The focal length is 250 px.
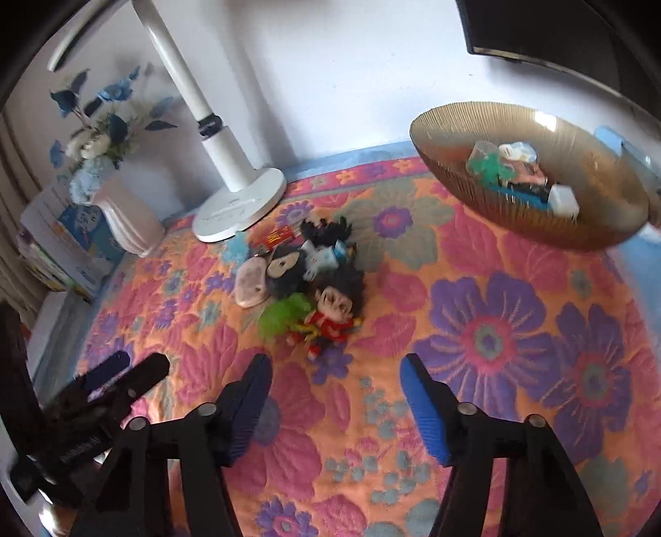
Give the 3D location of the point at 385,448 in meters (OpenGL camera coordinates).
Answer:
(0.030, -0.091, -0.126)

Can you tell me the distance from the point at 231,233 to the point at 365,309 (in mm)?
207

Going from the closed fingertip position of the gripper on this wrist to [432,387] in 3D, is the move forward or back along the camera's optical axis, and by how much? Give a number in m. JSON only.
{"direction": "back", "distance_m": 0.043}

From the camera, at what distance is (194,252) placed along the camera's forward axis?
0.315m

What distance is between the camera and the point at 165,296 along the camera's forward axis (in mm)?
278

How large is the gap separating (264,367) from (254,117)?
1.325 feet

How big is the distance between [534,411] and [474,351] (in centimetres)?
6.0

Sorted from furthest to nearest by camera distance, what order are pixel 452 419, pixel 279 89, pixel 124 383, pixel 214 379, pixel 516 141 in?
pixel 279 89, pixel 516 141, pixel 214 379, pixel 124 383, pixel 452 419

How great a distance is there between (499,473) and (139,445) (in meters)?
0.168

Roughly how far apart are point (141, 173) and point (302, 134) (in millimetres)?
363

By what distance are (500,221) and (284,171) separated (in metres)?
0.355

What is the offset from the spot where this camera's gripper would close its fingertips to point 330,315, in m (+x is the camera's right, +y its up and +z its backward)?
(-0.003, 0.021, -0.042)

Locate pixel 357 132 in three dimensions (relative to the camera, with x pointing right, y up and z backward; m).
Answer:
(0.040, 0.261, -0.355)

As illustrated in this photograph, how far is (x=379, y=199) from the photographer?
26.0 cm

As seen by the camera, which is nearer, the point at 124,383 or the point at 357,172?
the point at 124,383

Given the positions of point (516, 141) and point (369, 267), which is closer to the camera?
point (369, 267)

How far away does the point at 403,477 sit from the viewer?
0.112 metres

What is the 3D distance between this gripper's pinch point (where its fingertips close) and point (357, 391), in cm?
3.9

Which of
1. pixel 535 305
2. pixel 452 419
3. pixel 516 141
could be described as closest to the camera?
pixel 452 419

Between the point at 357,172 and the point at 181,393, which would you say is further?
the point at 357,172

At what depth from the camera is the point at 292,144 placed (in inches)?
14.84

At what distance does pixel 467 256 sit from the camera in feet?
0.612

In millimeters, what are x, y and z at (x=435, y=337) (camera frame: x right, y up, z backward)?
(68, -30, -158)

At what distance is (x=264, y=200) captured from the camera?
1.000 feet

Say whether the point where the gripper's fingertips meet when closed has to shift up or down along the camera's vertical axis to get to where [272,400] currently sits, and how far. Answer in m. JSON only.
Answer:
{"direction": "down", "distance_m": 0.039}

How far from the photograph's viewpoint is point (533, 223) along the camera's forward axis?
12.4 cm

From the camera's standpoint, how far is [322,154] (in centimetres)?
39.1
